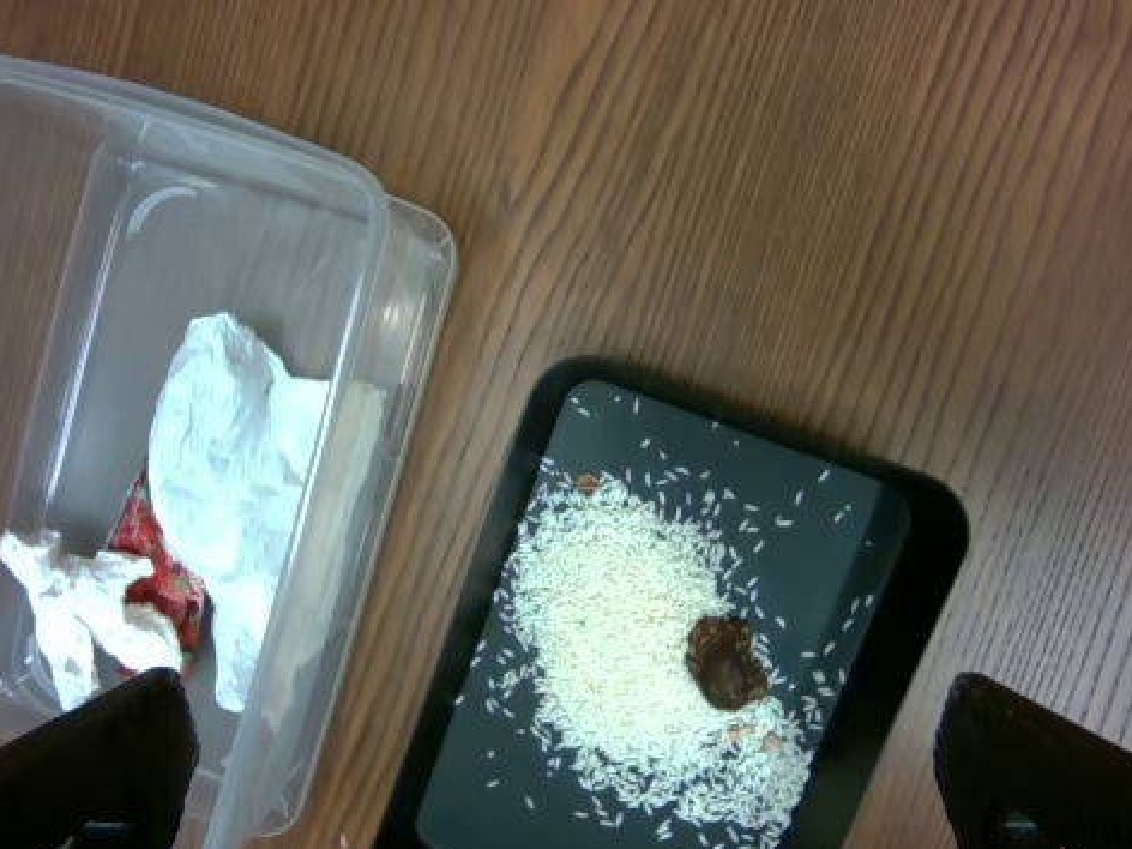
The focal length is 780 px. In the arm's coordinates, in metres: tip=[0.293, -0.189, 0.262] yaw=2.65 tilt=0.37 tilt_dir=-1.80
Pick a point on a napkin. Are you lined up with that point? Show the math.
Napkin: at (233, 480)
Where the gripper would land: (623, 462)
Error right in the image ≈ -0.177 m
Error up in the image ≈ -0.007 m
Image right, in the arm's axes = (cos(yaw), sin(yaw)) = (cos(2.65), sin(2.65)) = (-0.882, 0.472)
Image up, in the arm's axes = (-sin(yaw), cos(yaw)) = (-0.472, -0.882)
Move = error right · image right + error up · image up = -0.177 · (-0.882, 0.472) + (-0.007) · (-0.472, -0.882) = (0.159, -0.077) m
Goal = tip + move = (0.293, -0.189) + (0.159, -0.077) = (0.452, -0.266) m
Length of the move = √(0.159² + (-0.077)²) = 0.177 m
Lined up (within 0.02 m)? 0.177 ≥ 0.02, so no
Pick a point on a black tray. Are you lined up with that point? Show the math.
Black tray: at (893, 552)
Where the gripper would land: (623, 462)
Error right in the image ≈ 0.123 m
Error up in the image ≈ -0.040 m
Image right, in the arm's axes = (cos(yaw), sin(yaw)) = (cos(2.65), sin(2.65)) = (-0.882, 0.472)
Image up, in the arm's axes = (-sin(yaw), cos(yaw)) = (-0.472, -0.882)
Move = error right · image right + error up · image up = 0.123 · (-0.882, 0.472) + (-0.040) · (-0.472, -0.882) = (-0.090, 0.093) m
Goal = tip + move = (0.293, -0.189) + (-0.090, 0.093) = (0.203, -0.096) m
Length of the move = √((-0.090)² + 0.093²) = 0.129 m
Lined up (within 0.02 m)? 0.129 ≥ 0.02, so no
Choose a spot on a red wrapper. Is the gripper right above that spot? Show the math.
Red wrapper: at (161, 564)
Where the gripper would land: (623, 462)
Error right in the image ≈ -0.215 m
Error up in the image ≈ -0.048 m
Image right, in the arm's axes = (cos(yaw), sin(yaw)) = (cos(2.65), sin(2.65)) = (-0.882, 0.472)
Image up, in the arm's axes = (-sin(yaw), cos(yaw)) = (-0.472, -0.882)
Move = error right · image right + error up · image up = -0.215 · (-0.882, 0.472) + (-0.048) · (-0.472, -0.882) = (0.212, -0.059) m
Goal = tip + move = (0.293, -0.189) + (0.212, -0.059) = (0.505, -0.248) m
Length of the move = √(0.212² + (-0.059)²) = 0.220 m
Lined up (within 0.02 m)? 0.220 ≥ 0.02, so no
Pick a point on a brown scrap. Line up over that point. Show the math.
Brown scrap: at (725, 660)
Where the gripper would land: (623, 462)
Error right in the image ≈ 0.048 m
Error up in the image ≈ -0.091 m
Image right, in the arm's axes = (cos(yaw), sin(yaw)) = (cos(2.65), sin(2.65)) = (-0.882, 0.472)
Image up, in the arm's axes = (-sin(yaw), cos(yaw)) = (-0.472, -0.882)
Move = error right · image right + error up · image up = 0.048 · (-0.882, 0.472) + (-0.091) · (-0.472, -0.882) = (0.001, 0.103) m
Goal = tip + move = (0.293, -0.189) + (0.001, 0.103) = (0.294, -0.086) m
Length of the move = √(0.001² + 0.103²) = 0.103 m
Lined up already (within 0.02 m)? 0.103 ≥ 0.02, so no
